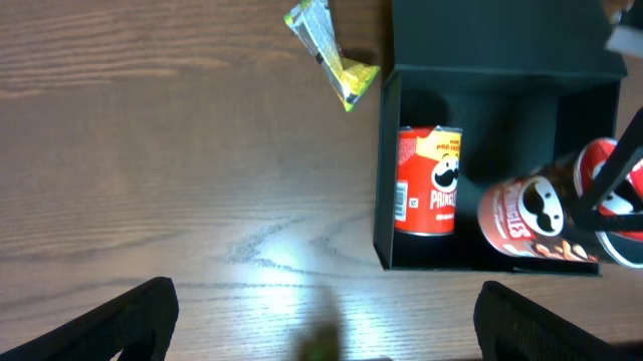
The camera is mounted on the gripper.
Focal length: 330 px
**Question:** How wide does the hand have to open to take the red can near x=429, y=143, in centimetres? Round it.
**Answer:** around 6 cm

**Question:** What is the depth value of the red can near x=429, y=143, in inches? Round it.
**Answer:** around 12 in

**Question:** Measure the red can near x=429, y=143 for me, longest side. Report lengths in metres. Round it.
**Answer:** around 0.10 m

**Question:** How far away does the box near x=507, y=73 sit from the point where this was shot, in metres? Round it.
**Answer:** around 0.28 m

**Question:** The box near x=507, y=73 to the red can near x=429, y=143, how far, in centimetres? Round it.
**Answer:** around 9 cm

